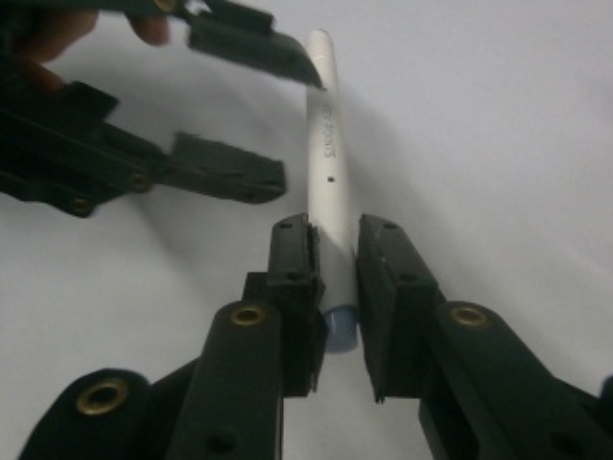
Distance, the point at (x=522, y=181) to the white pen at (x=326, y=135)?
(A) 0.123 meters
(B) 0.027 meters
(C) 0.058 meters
(A) 0.123 meters
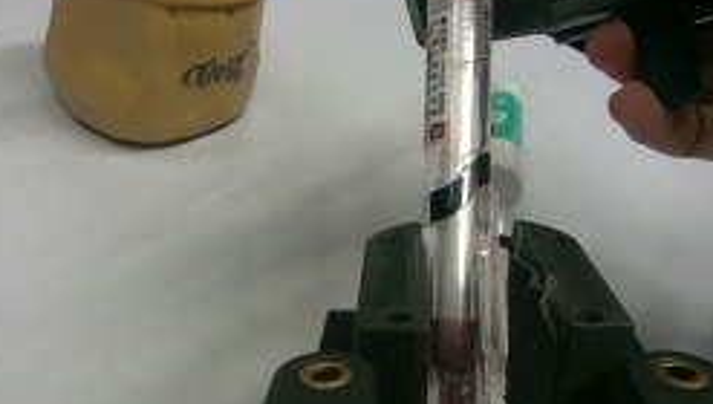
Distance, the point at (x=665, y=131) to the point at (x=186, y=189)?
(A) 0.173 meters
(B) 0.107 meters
(A) 0.173 meters
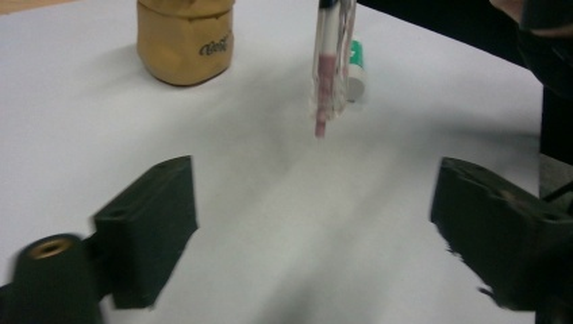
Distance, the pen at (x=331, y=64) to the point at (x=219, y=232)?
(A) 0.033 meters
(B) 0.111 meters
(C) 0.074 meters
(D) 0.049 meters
(B) 0.111 meters
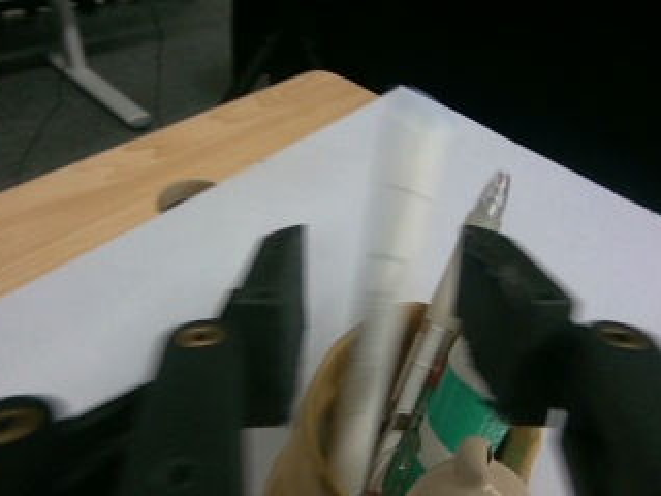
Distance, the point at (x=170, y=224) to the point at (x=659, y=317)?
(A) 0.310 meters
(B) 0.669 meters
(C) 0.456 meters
(A) 0.310 meters
